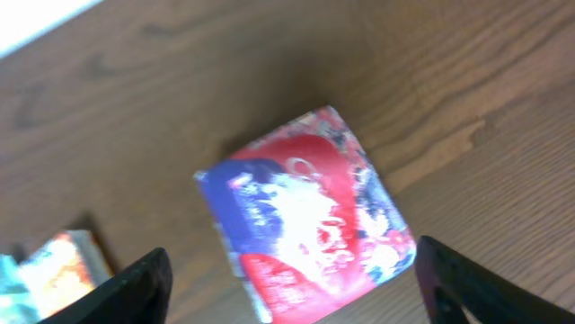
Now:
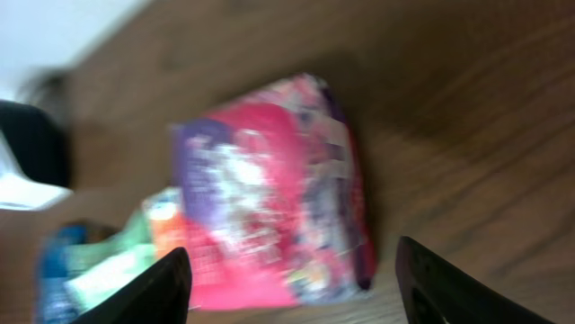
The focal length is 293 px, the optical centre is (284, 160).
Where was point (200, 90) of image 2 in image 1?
[60, 143]
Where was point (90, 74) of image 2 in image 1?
out of view
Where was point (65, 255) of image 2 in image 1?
out of view
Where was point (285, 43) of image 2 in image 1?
[139, 102]
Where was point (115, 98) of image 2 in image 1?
out of view
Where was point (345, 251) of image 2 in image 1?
moved
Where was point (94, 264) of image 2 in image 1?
out of view
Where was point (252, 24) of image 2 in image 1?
[109, 87]
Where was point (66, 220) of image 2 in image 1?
out of view
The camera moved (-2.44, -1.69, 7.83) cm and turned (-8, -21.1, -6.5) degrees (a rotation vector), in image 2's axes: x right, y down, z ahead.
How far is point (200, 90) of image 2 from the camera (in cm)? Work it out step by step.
In image 1: (60, 143)
Lens distortion: small
Corrected for the turn = (60, 143) rotated by (8, 21.1, 6.5) degrees = (200, 92)
Parallax in y = 92 - 90 = 2 px, too small to triangulate
Depth ≈ 27.3 cm
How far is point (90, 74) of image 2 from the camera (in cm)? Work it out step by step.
In image 1: out of view, so can't triangulate
Depth ≈ 36.1 cm
